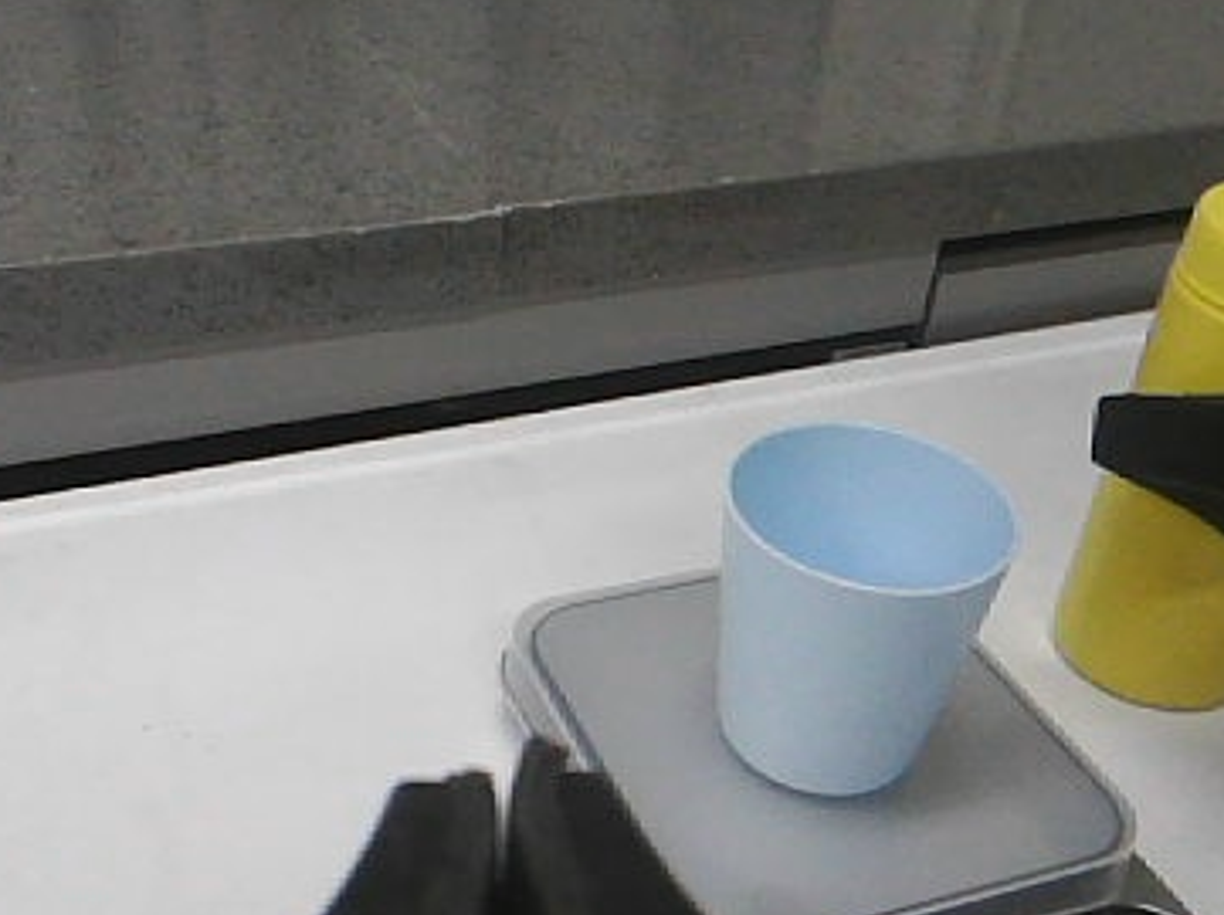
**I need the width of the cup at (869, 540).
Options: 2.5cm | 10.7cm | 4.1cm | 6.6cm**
6.6cm

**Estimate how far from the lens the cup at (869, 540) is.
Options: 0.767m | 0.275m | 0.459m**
0.459m

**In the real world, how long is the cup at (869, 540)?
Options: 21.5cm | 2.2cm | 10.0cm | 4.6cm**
10.0cm

